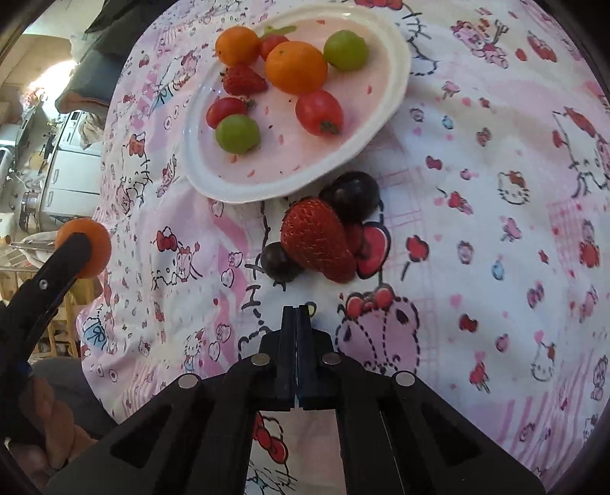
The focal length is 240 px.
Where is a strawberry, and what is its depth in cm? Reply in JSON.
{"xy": [312, 238], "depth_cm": 10.6}
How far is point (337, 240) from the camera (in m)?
0.109
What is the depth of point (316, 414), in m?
0.107
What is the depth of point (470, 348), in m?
0.077
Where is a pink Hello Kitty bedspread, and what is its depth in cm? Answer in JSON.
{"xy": [486, 298], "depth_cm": 7.8}
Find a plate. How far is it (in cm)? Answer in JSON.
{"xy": [289, 158], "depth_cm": 14.9}
